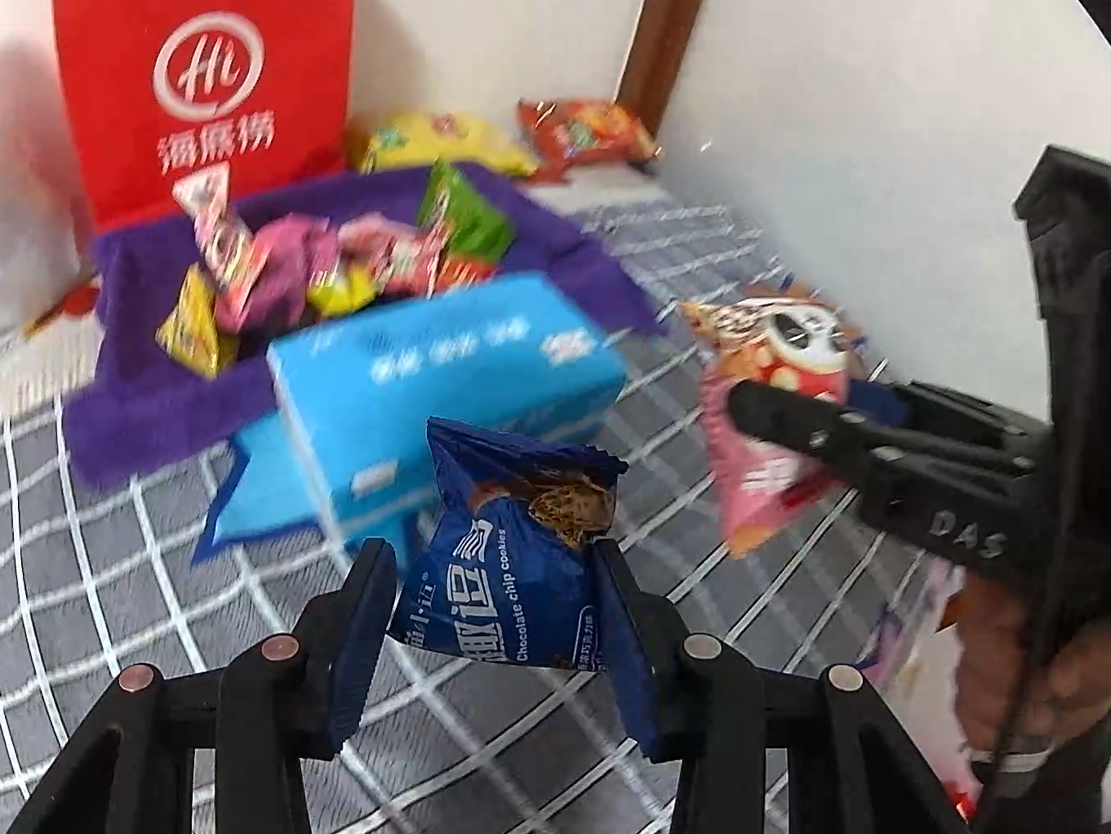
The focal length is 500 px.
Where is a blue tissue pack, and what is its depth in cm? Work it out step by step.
Location: (508, 355)
Edges: (364, 311), (423, 506)
Apparent span = √((423 − 364)² + (506 − 311)²) = 204 px
Physical span ≈ 9.5 cm
Distance = focal length × physical span / apparent span = 500 × 9.5 / 204 = 23.3 cm
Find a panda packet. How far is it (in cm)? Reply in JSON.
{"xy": [781, 341], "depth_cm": 14.9}
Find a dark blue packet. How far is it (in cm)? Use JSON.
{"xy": [495, 588], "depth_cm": 10.2}
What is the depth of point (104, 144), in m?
0.25
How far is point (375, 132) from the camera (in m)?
0.42
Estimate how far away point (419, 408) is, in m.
0.20
